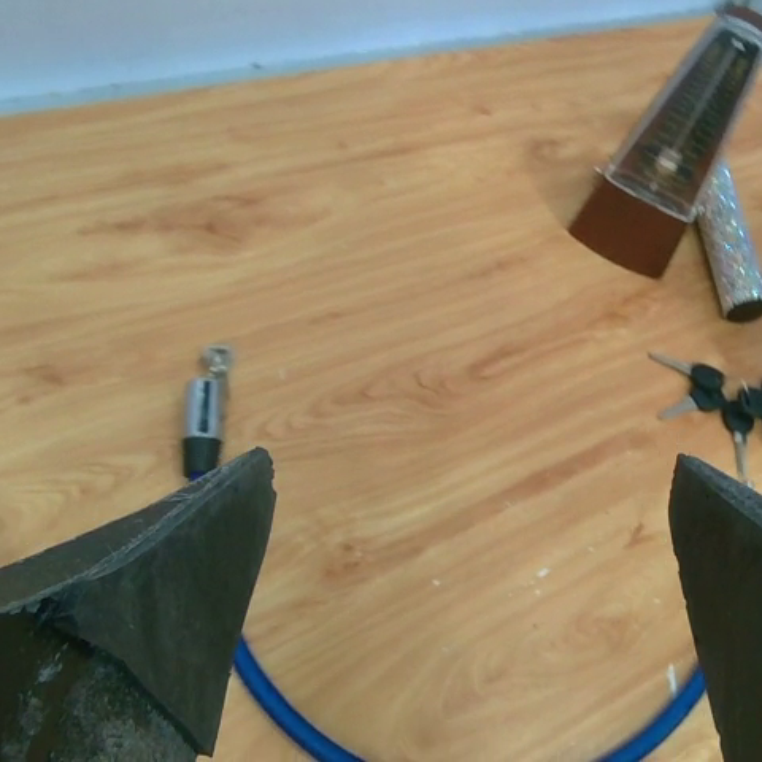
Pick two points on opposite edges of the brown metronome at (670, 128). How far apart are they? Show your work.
Physical span ~ 6.3 cm
Edges: (644, 114), (717, 156)
Apparent span = sqrt((717 - 644)**2 + (156 - 114)**2) = 84 px
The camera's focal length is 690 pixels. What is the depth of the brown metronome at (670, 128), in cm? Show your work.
Distance = focal length * physical span / apparent span = 690 * 6.3 / 84 = 51.8 cm
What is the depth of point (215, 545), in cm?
11.4
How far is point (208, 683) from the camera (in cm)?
11.3
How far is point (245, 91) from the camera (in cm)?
60.0
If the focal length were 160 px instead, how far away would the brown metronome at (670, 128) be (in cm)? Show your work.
Distance = focal length * physical span / apparent span = 160 * 6.3 / 84 = 12.0 cm
